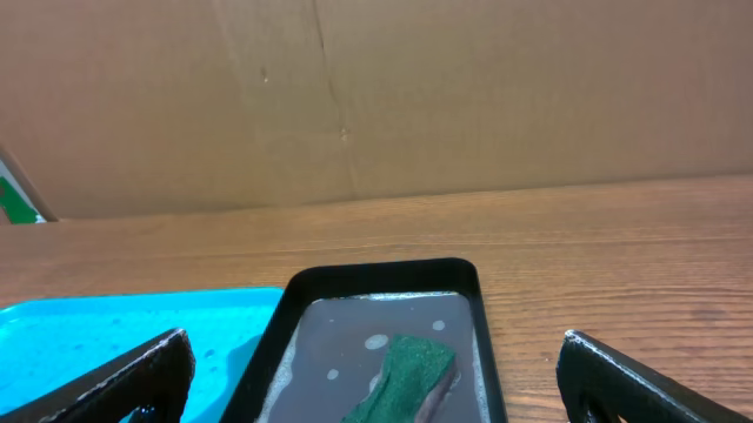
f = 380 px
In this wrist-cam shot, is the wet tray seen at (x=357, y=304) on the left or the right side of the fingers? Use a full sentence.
With the gripper as reference, the wet tray seen at (x=357, y=304) sits to the left.
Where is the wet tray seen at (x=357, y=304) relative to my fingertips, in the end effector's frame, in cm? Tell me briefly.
It's 1.8 cm left, 18.4 cm down and 24.9 cm forward.
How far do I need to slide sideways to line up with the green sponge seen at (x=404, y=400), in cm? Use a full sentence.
The left/right gap between the gripper fingers and the green sponge seen at (x=404, y=400) measures 2.2 cm right.
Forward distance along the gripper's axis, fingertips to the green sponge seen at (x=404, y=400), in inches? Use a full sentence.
Looking down the gripper's axis, the fingertips are behind the green sponge seen at (x=404, y=400) by 4.9 in.
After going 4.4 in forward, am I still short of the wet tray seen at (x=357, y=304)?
yep
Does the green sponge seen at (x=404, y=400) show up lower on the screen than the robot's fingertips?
Yep.
